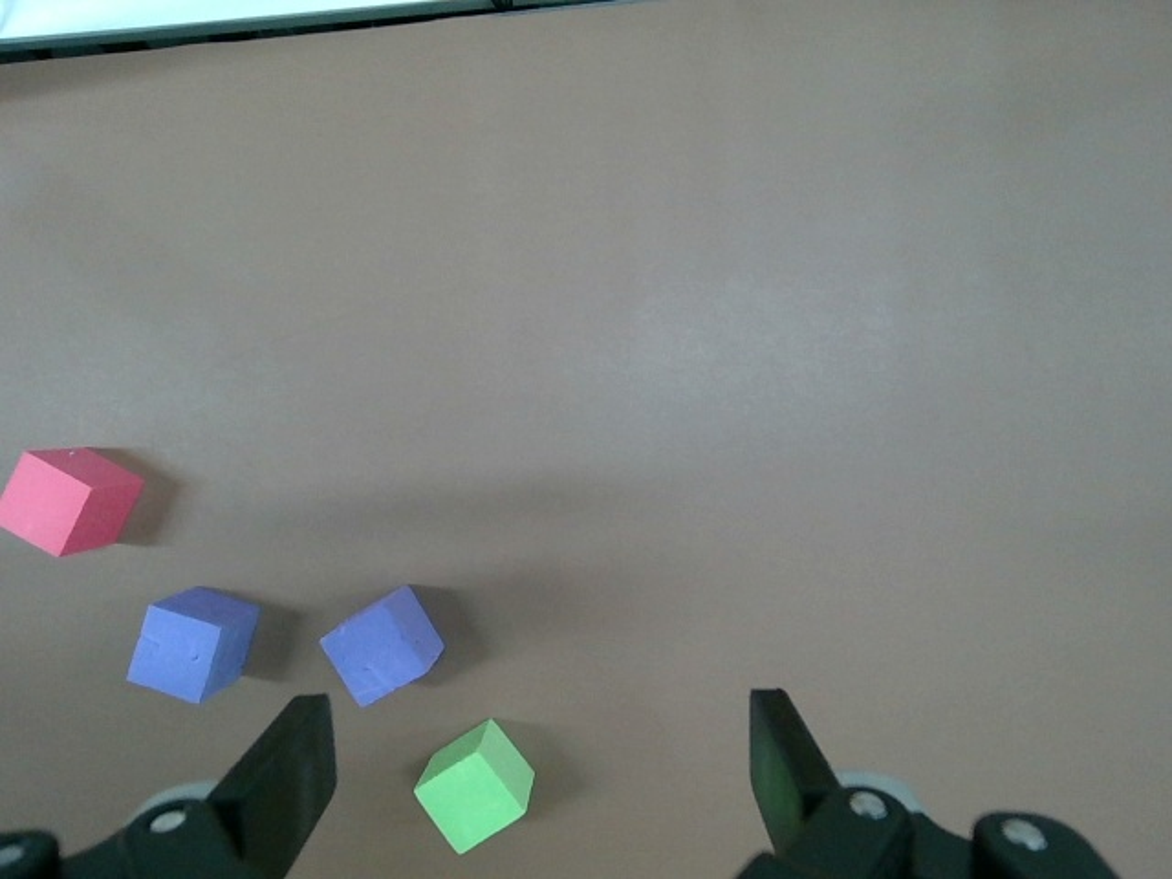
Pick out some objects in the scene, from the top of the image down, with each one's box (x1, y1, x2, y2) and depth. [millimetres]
pink cube: [0, 449, 145, 557]; 521 mm
blue cube: [320, 586, 443, 707]; 514 mm
blue cube: [128, 588, 260, 703]; 522 mm
green cube: [416, 720, 535, 853]; 514 mm

